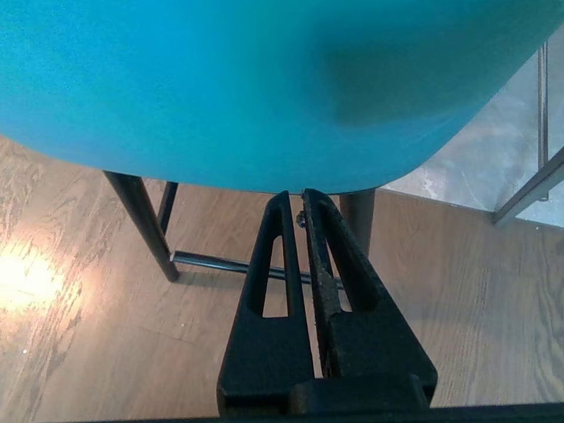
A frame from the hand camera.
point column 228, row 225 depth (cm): 88
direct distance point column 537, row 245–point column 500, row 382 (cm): 30
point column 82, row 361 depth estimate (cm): 78
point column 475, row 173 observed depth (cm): 90
